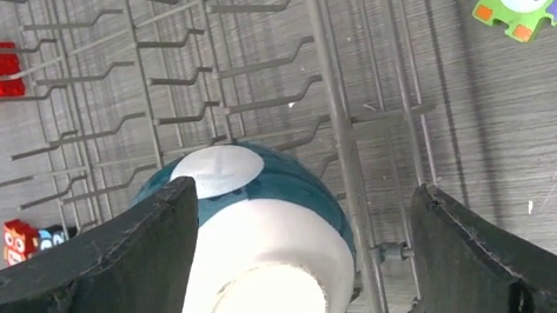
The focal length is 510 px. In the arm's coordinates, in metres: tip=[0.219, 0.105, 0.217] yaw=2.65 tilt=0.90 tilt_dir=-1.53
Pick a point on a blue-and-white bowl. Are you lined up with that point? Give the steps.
Blue-and-white bowl: pixel (272, 270)
Going straight down, the gripper lands at: (481, 122)
Offset right in the picture ≈ -0.036 m
Offset up in the picture ≈ -0.044 m
Picture right, in the arm's axes = (cos(yaw), sin(yaw)) = (cos(2.65), sin(2.65)) = (-0.882, 0.472)
Picture up, in the arm's axes = (-sin(yaw), cos(yaw)) = (-0.472, -0.882)
Move = offset right × picture right + offset up × picture up = -0.036 × (-0.882, 0.472) + (-0.044) × (-0.472, -0.882) = (0.053, 0.022) m
Target = tip + move = (0.219, 0.105) + (0.053, 0.022) = (0.272, 0.127) m
Length of the move = √(0.053² + 0.022²) = 0.057 m
Lined up (within 0.02 m)? 0.057 ≥ 0.02, so no
